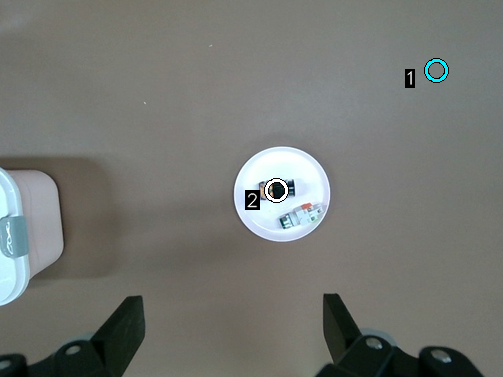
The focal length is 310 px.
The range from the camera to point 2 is 57.4 centimetres.
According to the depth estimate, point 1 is 56.1 centimetres from the camera.
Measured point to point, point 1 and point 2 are 37.2 centimetres apart.
